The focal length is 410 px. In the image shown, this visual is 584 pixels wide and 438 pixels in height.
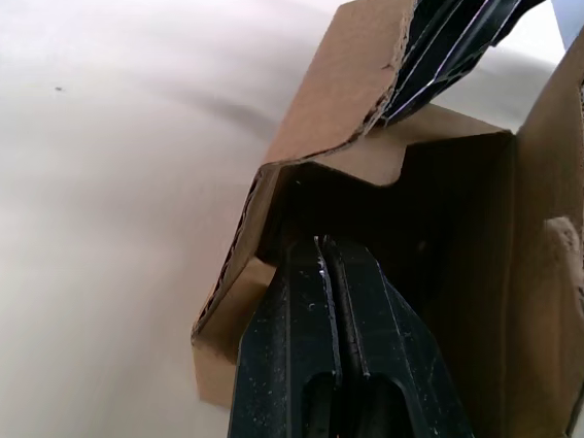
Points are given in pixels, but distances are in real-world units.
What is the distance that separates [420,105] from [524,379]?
7.9 centimetres

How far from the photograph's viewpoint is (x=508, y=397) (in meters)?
0.069

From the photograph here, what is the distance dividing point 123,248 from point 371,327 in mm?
106

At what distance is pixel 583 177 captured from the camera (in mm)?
67

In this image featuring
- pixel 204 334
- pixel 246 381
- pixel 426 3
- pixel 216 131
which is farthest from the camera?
pixel 216 131

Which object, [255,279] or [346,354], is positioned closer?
[346,354]

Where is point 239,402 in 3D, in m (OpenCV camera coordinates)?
(-0.007, 0.025, 0.056)

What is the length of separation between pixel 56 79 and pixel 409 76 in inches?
6.21

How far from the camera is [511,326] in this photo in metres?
0.075

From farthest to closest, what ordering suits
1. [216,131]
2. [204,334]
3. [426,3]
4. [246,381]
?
[216,131]
[426,3]
[204,334]
[246,381]

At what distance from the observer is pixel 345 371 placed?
0.196 feet

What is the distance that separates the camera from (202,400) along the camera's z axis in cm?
11.4

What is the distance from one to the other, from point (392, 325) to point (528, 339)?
0.079 ft

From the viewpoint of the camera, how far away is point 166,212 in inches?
6.04

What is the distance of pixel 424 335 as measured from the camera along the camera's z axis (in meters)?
0.064

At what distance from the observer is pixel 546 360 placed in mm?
62

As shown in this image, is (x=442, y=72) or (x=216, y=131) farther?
(x=216, y=131)

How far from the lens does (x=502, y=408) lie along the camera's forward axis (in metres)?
0.069

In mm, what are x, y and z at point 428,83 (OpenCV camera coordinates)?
(37, -37, 111)

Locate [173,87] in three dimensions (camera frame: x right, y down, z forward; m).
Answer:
(-0.057, -0.064, 0.193)

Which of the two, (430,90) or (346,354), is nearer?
(346,354)

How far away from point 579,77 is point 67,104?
183 mm

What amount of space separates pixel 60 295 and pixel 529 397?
4.97 inches
